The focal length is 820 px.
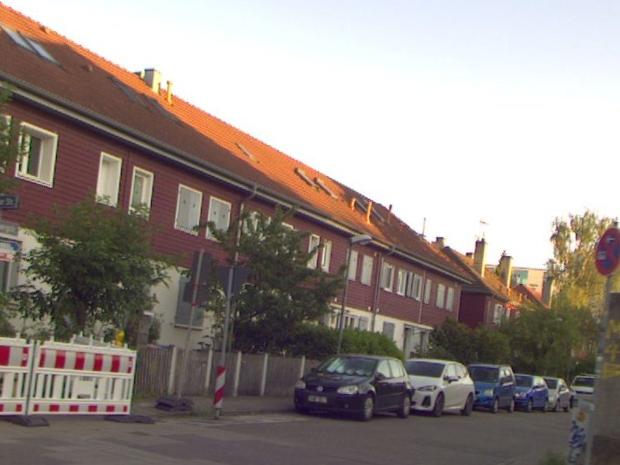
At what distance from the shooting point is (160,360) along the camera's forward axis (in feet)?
55.4

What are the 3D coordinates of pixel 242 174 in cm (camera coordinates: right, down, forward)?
(-213, -171, 2618)

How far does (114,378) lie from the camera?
12270 mm

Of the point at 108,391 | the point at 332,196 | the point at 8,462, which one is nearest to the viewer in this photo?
the point at 8,462

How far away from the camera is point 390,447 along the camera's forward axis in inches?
529

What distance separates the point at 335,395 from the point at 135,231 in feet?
18.3

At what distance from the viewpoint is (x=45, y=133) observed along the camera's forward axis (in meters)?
19.0

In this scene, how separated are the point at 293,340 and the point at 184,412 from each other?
963 centimetres

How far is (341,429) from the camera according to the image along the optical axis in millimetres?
15809

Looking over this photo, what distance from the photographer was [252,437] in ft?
41.6

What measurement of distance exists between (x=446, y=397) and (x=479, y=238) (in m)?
38.0

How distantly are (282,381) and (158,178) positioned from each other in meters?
6.33

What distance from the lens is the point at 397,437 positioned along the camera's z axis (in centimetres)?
1538

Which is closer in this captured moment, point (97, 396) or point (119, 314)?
point (97, 396)

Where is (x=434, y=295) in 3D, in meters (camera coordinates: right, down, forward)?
(6.27, 3.12, 42.09)

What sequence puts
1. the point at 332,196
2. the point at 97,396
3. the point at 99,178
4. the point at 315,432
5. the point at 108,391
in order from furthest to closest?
the point at 332,196 > the point at 99,178 > the point at 315,432 > the point at 97,396 > the point at 108,391

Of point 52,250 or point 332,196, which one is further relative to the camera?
point 332,196

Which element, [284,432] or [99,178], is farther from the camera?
[99,178]

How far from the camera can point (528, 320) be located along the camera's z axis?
1891 inches

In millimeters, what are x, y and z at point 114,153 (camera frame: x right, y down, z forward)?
(-4954, -1900, 21051)

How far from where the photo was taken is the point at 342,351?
24.0 meters

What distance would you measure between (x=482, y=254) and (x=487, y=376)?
2513cm

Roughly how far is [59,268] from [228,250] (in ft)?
24.1
